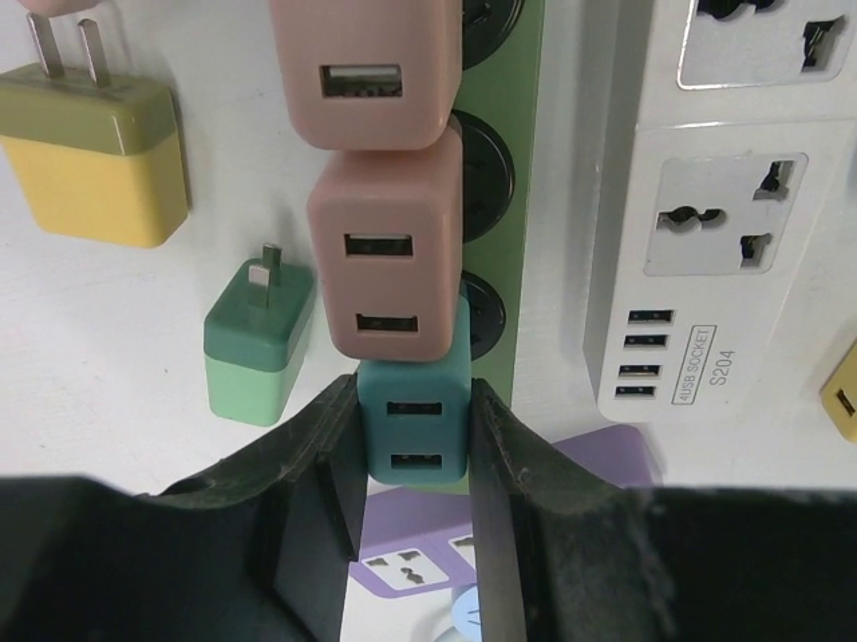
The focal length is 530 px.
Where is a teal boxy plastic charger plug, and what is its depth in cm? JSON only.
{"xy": [413, 428], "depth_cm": 10.0}
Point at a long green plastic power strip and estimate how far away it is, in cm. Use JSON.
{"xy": [508, 201], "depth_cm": 13.2}
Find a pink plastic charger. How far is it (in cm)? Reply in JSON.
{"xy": [386, 268], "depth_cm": 9.4}
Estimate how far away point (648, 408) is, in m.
0.175
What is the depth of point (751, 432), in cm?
22.4
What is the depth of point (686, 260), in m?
0.139
